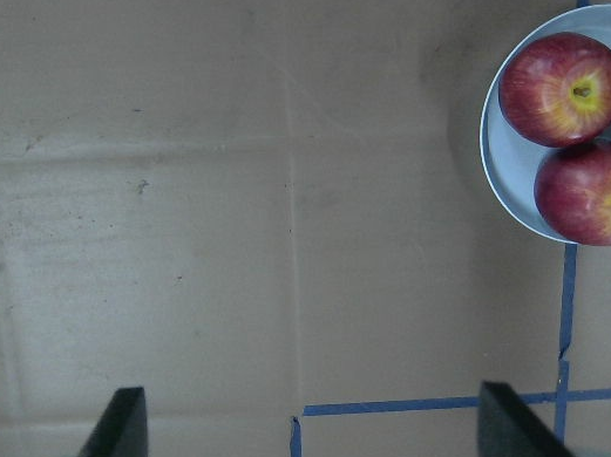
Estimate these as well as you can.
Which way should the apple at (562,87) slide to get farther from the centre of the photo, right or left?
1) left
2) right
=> 2)
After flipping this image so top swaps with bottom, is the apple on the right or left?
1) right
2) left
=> 1)
